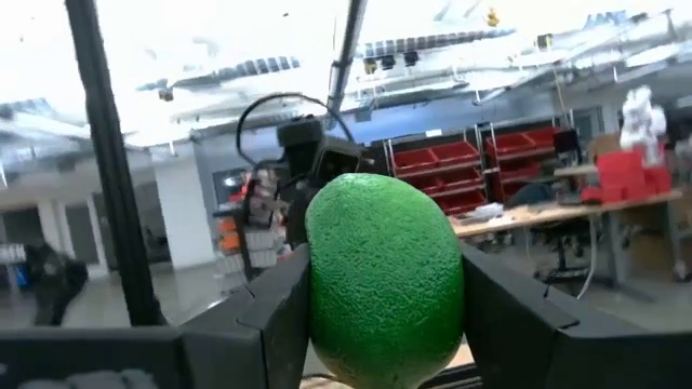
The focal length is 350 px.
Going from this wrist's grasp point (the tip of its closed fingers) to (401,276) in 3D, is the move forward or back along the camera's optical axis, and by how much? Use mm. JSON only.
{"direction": "back", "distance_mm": 24}

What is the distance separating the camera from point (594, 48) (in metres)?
4.524

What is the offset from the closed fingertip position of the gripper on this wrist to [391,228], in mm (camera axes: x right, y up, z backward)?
(1, 10, 20)

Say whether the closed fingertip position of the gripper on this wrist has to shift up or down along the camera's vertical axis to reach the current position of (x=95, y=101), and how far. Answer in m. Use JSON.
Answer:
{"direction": "up", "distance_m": 0.175}

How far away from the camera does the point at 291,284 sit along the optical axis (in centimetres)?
7.6

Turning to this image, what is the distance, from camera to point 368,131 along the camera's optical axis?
15.953 ft

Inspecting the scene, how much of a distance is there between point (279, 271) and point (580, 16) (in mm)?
5432

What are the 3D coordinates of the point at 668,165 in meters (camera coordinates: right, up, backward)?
(2.483, 0.239, -2.674)

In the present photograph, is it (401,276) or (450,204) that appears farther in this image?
(450,204)

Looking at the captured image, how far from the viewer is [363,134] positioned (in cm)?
485.5

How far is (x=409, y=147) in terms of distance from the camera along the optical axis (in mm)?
4570

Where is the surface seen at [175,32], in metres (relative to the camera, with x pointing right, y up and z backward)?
(-1.627, 1.556, -3.290)

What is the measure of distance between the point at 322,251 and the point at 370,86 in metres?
4.908

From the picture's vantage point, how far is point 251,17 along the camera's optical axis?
3325mm

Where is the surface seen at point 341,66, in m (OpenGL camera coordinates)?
(-0.054, 1.165, -3.118)

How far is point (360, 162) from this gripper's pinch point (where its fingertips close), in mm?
291

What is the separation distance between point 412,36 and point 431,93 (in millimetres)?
1022

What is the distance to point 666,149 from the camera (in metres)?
2.919

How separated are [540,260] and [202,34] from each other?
4064mm

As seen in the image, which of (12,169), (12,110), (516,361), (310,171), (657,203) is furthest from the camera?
(12,169)

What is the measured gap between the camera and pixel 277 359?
0.067 meters

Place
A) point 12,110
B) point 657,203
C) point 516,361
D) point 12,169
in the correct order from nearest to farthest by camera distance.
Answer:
point 516,361, point 657,203, point 12,110, point 12,169

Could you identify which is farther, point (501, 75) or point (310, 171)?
point (501, 75)

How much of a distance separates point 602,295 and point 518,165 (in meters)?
2.114

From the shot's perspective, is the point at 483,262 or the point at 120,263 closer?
the point at 483,262

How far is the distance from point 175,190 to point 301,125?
5.221 metres

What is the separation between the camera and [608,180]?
252.5 cm
